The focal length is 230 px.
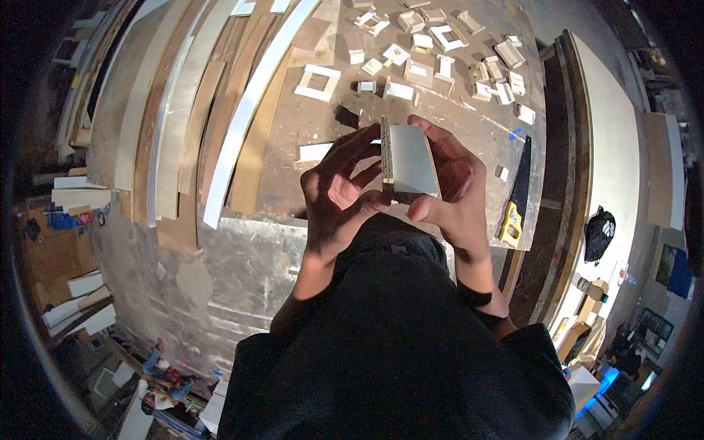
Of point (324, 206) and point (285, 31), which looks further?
point (285, 31)

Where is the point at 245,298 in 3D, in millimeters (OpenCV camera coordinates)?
(-785, 559, 1390)

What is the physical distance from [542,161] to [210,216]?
1.170 metres

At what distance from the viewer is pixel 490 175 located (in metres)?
0.634

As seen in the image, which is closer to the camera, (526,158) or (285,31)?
(285,31)

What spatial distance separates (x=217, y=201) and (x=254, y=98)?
32.8cm

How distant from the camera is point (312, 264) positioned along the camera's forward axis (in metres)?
0.258

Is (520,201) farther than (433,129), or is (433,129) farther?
(520,201)

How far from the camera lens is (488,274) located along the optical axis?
0.795 ft

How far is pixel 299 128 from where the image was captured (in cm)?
61.1

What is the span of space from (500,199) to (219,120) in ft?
3.087

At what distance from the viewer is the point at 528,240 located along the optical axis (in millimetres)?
665

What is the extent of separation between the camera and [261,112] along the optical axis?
23.00 inches

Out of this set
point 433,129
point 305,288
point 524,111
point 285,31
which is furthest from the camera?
point 524,111

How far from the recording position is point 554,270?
85.5cm

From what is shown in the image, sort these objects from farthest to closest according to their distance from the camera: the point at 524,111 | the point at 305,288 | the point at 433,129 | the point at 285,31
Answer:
1. the point at 524,111
2. the point at 285,31
3. the point at 305,288
4. the point at 433,129

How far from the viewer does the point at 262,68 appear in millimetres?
527

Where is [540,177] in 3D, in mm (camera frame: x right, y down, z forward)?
(672, -153, 617)

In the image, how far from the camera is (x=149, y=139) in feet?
1.681

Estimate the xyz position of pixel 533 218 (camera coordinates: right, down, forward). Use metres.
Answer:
(0.655, -0.004, 0.653)

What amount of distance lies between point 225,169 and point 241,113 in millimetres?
176

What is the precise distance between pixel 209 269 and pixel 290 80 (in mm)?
1325

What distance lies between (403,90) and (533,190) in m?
0.570
